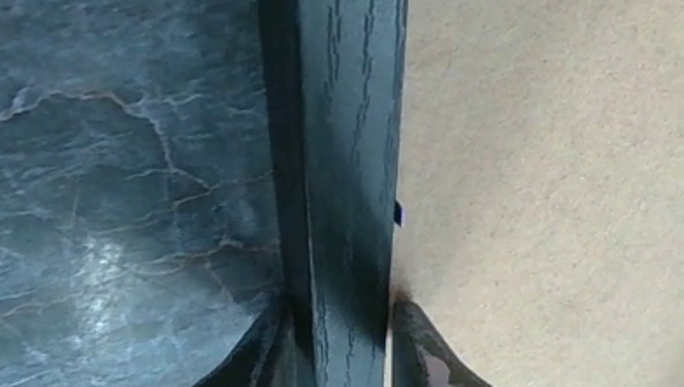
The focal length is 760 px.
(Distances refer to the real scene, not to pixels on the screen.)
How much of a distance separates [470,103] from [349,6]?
3.2cm

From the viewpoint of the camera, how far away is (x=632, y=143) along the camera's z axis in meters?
0.141

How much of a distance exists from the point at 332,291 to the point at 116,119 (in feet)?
0.154

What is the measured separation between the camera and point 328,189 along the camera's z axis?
0.364 ft

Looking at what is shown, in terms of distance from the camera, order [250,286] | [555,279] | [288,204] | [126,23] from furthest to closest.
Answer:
[555,279] → [250,286] → [288,204] → [126,23]

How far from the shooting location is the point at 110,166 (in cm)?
10.9

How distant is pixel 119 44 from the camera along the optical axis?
0.319 ft

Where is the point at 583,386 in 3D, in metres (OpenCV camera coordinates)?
(0.071, 0.057, 0.217)

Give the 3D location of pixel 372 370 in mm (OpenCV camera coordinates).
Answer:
(6, 37, 155)

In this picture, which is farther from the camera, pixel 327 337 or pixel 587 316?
pixel 587 316

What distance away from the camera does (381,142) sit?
108mm

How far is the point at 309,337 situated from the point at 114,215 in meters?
0.043

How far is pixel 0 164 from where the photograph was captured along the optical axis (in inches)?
4.02

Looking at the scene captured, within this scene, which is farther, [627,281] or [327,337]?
[627,281]

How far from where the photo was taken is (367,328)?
0.142m

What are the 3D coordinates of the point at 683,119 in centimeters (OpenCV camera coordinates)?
(6.4, -1.4, 14.2)

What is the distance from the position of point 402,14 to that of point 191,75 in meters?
0.030

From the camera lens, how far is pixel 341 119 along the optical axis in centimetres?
10.3

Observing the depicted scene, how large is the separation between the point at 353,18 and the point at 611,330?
0.451 ft

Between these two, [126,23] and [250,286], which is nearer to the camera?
[126,23]

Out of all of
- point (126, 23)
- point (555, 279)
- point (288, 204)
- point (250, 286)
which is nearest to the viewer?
point (126, 23)

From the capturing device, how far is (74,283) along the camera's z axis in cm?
12.2
